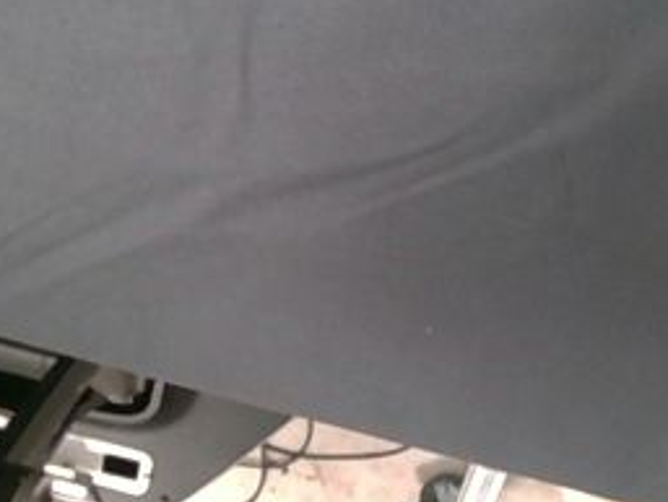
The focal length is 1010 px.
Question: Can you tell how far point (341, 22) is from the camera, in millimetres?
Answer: Estimated at 220 millimetres.

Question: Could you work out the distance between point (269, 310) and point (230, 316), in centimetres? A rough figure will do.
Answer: Approximately 1 centimetre.

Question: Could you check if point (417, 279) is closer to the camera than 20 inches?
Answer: Yes.

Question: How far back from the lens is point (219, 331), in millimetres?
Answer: Looks like 263 millimetres.

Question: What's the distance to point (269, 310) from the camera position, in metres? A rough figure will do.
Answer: Its depth is about 0.26 metres.

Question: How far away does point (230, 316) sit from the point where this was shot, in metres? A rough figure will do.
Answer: That's 0.26 metres.

